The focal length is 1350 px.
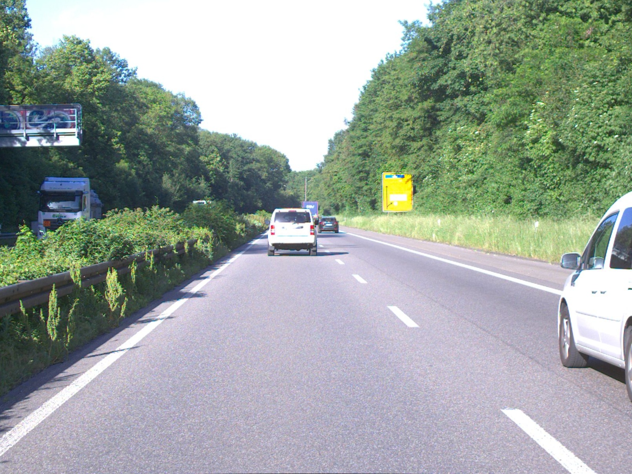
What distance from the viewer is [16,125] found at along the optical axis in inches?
2682

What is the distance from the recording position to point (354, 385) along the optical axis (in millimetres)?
12011

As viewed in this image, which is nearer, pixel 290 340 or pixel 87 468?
pixel 87 468

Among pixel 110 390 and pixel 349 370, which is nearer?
pixel 110 390

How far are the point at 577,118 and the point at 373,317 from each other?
33.6 meters

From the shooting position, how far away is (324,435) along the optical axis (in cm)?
935

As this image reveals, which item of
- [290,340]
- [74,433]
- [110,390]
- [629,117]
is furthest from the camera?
[629,117]

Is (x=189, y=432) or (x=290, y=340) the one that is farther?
(x=290, y=340)

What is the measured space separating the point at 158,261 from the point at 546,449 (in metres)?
17.9

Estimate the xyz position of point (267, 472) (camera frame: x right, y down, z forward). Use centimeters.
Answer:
(-29, 137, 796)

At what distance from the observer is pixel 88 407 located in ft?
34.3

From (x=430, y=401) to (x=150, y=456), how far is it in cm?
327

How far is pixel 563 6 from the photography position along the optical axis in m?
71.0

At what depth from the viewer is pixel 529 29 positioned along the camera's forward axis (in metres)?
68.6

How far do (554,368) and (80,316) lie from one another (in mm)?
5426

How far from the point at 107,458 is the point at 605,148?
42776 mm

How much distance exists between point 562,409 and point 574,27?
174 ft

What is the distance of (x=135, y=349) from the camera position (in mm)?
14974

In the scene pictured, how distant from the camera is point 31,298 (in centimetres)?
1477

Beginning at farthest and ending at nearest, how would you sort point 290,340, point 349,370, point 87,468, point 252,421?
point 290,340, point 349,370, point 252,421, point 87,468

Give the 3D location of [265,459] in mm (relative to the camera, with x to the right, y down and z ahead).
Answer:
(-312, 1366, 8379)

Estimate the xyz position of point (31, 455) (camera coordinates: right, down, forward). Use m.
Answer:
(-1.78, 1.36, 8.46)

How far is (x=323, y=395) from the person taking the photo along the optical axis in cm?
1132
